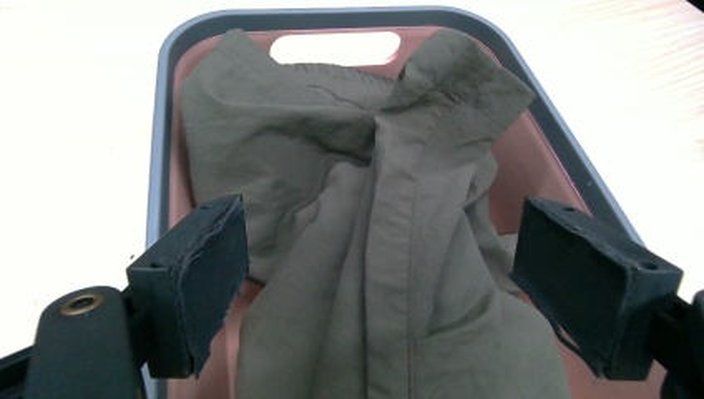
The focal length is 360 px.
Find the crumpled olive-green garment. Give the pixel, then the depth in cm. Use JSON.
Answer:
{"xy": [374, 241], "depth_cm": 12.9}

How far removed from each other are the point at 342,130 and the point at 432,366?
0.354ft

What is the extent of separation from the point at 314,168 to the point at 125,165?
0.145 metres

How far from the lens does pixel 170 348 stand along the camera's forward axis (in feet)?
0.218

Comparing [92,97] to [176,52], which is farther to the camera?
[92,97]

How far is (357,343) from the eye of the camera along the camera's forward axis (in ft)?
0.396

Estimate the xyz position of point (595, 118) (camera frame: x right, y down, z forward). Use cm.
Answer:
(22.1, -7.4, 32.5)

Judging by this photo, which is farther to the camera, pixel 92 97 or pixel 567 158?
pixel 92 97

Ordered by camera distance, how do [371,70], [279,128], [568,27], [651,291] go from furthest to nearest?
[568,27]
[371,70]
[279,128]
[651,291]

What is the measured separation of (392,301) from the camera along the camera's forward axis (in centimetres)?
12.1

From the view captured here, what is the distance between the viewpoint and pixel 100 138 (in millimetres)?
248

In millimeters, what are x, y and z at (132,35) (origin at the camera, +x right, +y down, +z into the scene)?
(-186, -138, 301)

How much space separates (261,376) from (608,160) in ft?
1.050

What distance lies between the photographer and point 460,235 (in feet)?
0.470

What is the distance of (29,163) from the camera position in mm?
233

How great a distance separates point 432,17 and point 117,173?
226 millimetres

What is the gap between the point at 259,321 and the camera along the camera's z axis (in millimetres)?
146

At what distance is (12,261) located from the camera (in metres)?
0.202
